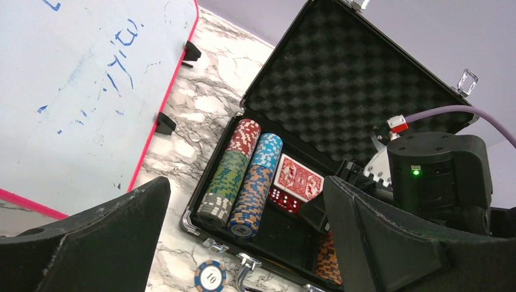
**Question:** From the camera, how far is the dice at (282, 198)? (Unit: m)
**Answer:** 0.402m.

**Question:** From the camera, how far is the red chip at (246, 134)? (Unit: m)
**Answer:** 0.400m.

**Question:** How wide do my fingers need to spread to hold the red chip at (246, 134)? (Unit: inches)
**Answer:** I'd say 1.5in.

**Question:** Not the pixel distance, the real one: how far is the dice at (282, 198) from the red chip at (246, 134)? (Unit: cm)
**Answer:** I'd say 11.1cm.

